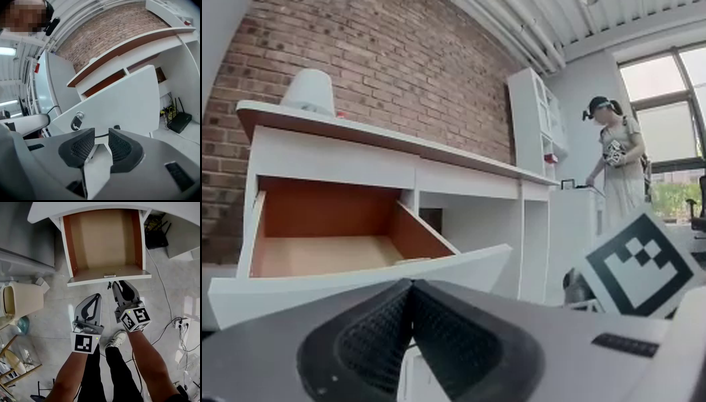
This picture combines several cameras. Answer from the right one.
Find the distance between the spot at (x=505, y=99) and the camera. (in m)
1.880
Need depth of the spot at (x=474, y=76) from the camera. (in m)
1.518
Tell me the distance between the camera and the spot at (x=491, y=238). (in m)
0.888
